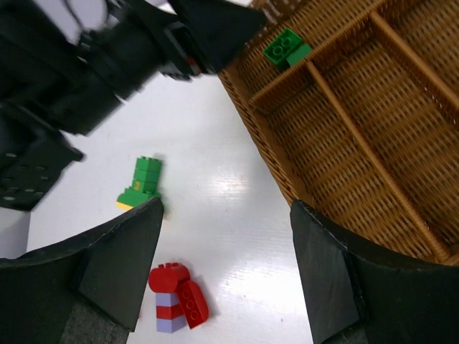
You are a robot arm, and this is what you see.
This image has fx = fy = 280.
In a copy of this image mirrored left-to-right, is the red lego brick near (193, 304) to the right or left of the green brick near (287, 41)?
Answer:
Right
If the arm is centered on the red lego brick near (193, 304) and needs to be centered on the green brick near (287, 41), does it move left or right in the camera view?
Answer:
Right
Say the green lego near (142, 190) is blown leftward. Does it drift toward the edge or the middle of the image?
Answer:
The edge
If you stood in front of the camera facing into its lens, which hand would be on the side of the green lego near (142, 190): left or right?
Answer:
Right
